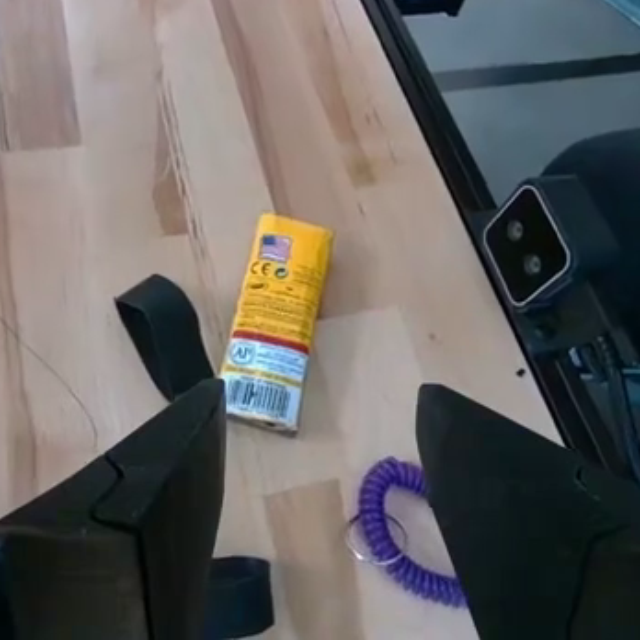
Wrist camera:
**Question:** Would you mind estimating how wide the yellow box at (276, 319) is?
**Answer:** 3.3 cm

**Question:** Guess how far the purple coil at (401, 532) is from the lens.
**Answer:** 23.2 cm

